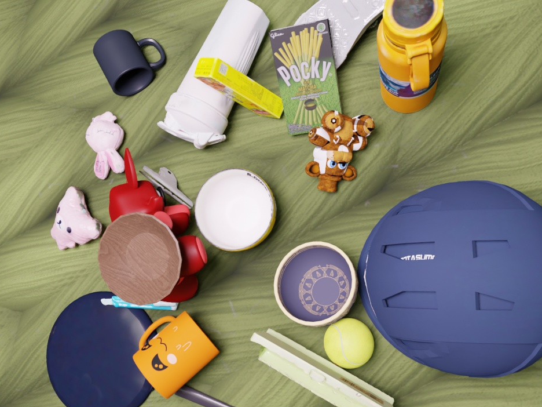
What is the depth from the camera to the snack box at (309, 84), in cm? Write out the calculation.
Opposite edges: (298, 25), (316, 126)
True span across the view ≈ 14.6 cm
Span in pixels = √((316 - 298)² + (126 - 25)²) = 103 px
Focal length ≈ 530 px
Depth = focal length × true span / span in pixels = 530 × 14.6 / 103 = 75.1 cm
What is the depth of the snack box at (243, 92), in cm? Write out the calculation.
Opposite edges: (197, 63), (282, 113)
True span across the view ≈ 14.0 cm
Span in pixels = √((282 - 197)² + (113 - 63)²) = 99 px
Depth = focal length × true span / span in pixels = 530 × 14.0 / 99 = 74.9 cm
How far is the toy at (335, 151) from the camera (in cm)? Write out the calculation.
Opposite edges: (334, 110), (334, 192)
True span across the view ≈ 11.4 cm
Span in pixels = 192 - 110 = 82 px
Depth = focal length × true span / span in pixels = 530 × 11.4 / 82 = 73.7 cm
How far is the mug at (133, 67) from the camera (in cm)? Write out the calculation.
Opposite edges: (110, 31), (142, 90)
True span across the view ≈ 11.0 cm
Span in pixels = √((142 - 110)² + (90 - 31)²) = 67 px
Depth = focal length × true span / span in pixels = 530 × 11.0 / 67 = 87.0 cm
